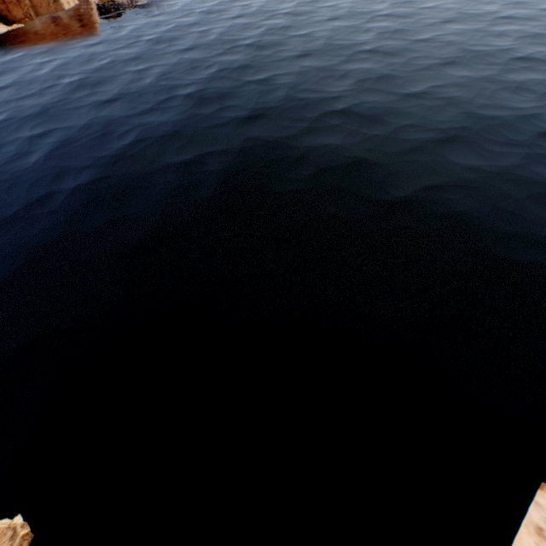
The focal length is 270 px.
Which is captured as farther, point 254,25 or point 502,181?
point 254,25

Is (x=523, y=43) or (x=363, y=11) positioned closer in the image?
(x=523, y=43)

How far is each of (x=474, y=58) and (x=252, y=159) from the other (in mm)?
36682

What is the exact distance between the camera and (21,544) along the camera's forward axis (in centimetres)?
1055

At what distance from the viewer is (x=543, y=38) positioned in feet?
132

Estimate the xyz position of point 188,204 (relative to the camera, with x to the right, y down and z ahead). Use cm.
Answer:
(-692, -566, 2248)

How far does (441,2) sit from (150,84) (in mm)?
61151

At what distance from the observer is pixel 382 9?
54.1 meters

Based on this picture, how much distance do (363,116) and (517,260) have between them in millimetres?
20938

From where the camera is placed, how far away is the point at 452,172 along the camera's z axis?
23.0 meters

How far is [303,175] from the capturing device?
2394cm

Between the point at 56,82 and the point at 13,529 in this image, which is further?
the point at 56,82

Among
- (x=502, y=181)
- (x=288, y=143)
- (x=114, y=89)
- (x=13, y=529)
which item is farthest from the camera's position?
(x=114, y=89)

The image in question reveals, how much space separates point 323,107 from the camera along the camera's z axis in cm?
3114

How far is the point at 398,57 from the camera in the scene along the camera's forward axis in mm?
38938

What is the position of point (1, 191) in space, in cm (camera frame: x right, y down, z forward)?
(-2490, -747, 2502)

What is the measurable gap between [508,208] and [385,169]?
949 cm

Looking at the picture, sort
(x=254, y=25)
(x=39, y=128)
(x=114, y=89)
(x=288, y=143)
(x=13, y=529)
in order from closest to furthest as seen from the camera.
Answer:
(x=13, y=529)
(x=288, y=143)
(x=39, y=128)
(x=114, y=89)
(x=254, y=25)

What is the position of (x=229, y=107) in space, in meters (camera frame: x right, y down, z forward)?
(-5.15, -19.83, 32.62)

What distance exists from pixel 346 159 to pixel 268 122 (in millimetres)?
10685

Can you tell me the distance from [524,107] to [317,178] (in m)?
25.0

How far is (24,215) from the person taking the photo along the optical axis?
22828 mm

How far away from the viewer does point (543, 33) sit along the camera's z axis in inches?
1628
